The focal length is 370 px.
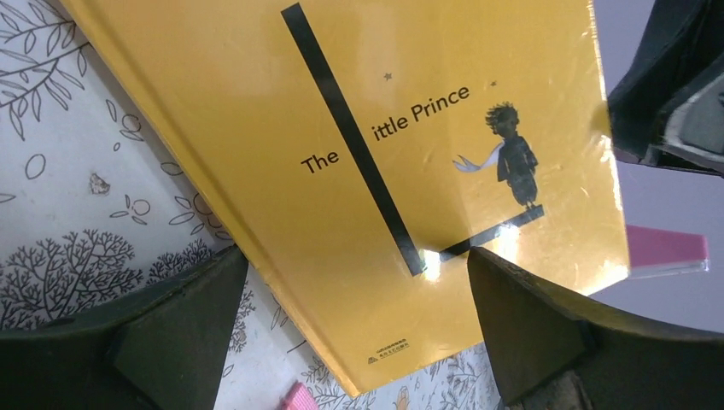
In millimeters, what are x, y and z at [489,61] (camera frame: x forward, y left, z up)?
(125, -43, 51)

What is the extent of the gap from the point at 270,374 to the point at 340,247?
7.0cm

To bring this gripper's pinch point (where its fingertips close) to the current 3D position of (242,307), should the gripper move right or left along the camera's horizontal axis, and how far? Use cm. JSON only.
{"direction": "left", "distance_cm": 4.9}

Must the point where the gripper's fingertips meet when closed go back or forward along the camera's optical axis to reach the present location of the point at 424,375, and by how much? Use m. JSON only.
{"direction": "forward", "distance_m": 0.131}

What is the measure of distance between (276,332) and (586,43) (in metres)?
0.170

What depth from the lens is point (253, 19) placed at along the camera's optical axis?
0.109 metres

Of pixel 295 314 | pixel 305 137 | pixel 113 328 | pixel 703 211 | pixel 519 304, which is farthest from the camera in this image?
pixel 703 211

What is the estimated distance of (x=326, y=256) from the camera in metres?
0.144

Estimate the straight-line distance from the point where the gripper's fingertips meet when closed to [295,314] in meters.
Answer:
0.036

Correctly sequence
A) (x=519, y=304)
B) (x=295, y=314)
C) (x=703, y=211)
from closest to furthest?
(x=519, y=304), (x=295, y=314), (x=703, y=211)

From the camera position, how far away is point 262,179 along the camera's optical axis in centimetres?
12.8

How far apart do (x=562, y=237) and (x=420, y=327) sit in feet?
0.240

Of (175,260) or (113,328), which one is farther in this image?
(175,260)

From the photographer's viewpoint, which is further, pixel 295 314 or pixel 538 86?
pixel 295 314

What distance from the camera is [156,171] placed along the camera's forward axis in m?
0.130

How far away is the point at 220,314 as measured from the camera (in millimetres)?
119

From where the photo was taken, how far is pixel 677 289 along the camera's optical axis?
564 mm

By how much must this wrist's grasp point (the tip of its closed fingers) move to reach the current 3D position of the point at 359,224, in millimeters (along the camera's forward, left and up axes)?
(-10, -1, 13)

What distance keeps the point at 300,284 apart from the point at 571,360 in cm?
9.9

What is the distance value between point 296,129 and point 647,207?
0.624 m

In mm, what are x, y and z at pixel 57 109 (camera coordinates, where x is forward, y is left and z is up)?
(107, 91, 29)

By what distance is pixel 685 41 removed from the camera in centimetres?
16.4

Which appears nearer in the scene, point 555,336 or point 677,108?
point 555,336

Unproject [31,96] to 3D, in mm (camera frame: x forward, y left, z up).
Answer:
(103, 94, 32)

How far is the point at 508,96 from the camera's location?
0.131m

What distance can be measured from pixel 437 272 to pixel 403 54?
8.6cm

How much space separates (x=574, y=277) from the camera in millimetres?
166
